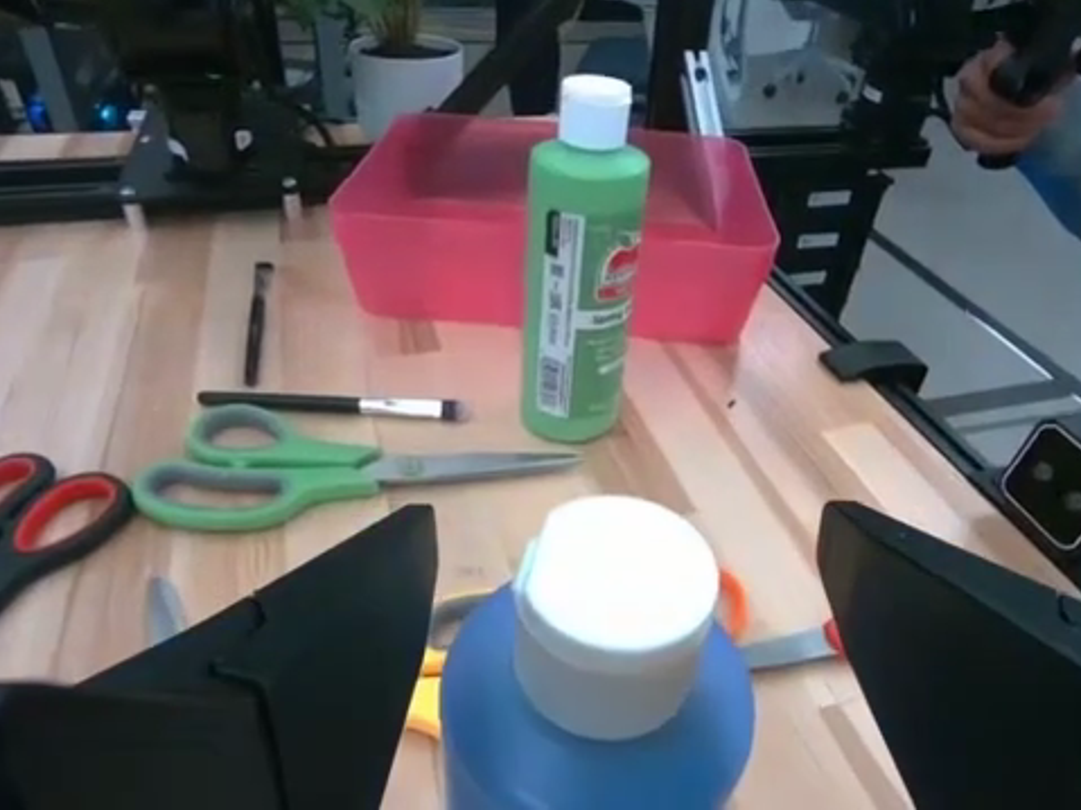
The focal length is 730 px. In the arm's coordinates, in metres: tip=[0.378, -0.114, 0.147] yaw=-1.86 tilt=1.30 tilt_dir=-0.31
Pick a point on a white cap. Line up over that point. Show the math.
White cap: at (621, 590)
Where the gripper would land: (641, 539)
Gap right in the picture ≈ -0.004 m
Gap up in the picture ≈ -0.012 m
Picture right, in the arm's axes = (cos(yaw), sin(yaw)) = (cos(-1.86), sin(-1.86)) = (-0.285, -0.958)
Picture up, in the arm's axes = (-sin(yaw), cos(yaw)) = (0.958, -0.285)
Move = gap right × picture right + gap up × picture up = -0.004 × (-0.285, -0.958) + (-0.012) × (0.958, -0.285) = (-0.010, 0.007) m
Target = tip + move = (0.378, -0.114) + (-0.010, 0.007) = (0.368, -0.107) m
Length of the move = √((-0.010)² + 0.007²) = 0.012 m
Already lined up (within 0.02 m)? 0.012 < 0.02, so yes
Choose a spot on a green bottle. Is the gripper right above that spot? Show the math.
Green bottle: at (587, 267)
Where the gripper would land: (641, 539)
Gap right in the picture ≈ -0.002 m
Gap up in the picture ≈ 0.208 m
Picture right, in the arm's axes = (cos(yaw), sin(yaw)) = (cos(-1.86), sin(-1.86)) = (-0.285, -0.958)
Picture up, in the arm's axes = (-sin(yaw), cos(yaw)) = (0.958, -0.285)
Move = gap right × picture right + gap up × picture up = -0.002 × (-0.285, -0.958) + 0.208 × (0.958, -0.285) = (0.200, -0.057) m
Target = tip + move = (0.378, -0.114) + (0.200, -0.057) = (0.578, -0.171) m
Length of the move = √(0.200² + (-0.057)²) = 0.208 m
Lined up (within 0.02 m)? 0.208 ≥ 0.02, so no
